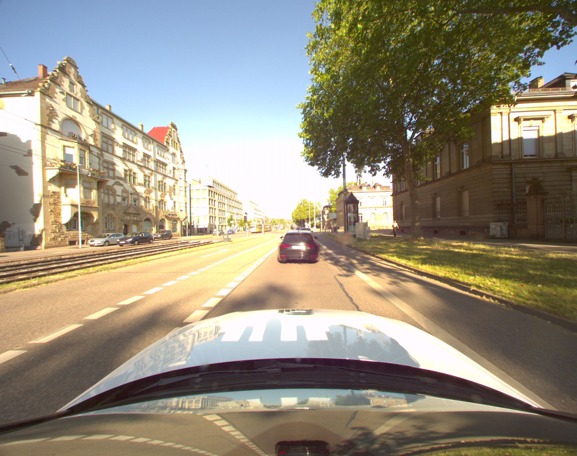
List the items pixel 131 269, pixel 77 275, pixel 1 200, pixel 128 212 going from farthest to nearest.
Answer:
pixel 128 212 > pixel 1 200 > pixel 131 269 > pixel 77 275

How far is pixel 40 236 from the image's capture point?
22174 mm

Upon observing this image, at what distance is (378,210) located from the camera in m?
57.9

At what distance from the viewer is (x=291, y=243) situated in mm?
8827

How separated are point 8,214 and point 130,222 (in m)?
12.5

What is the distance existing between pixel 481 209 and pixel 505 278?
14.5 metres

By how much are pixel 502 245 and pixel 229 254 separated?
47.8 feet

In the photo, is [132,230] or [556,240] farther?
[132,230]

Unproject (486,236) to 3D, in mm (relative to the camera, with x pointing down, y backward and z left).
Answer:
(721, -15744, -14178)

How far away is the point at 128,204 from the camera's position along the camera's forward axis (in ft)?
111

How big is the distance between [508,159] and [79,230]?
42309 mm

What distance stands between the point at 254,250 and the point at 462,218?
17.3 meters

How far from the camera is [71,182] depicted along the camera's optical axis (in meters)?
24.6

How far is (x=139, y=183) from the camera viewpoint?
119 ft

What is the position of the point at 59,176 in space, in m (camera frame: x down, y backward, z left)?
(-5.44, -23.86, 25.71)

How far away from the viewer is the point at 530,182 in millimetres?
15403

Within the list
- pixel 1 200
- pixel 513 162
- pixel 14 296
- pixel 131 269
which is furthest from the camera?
pixel 1 200

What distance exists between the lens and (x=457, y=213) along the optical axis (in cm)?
1869

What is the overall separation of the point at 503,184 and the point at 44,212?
41101 millimetres

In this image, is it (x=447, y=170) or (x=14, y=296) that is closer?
(x=14, y=296)

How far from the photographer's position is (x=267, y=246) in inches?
701

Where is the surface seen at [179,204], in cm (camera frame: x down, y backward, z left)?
(-494, -4816, 2528)

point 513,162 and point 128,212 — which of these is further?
point 128,212
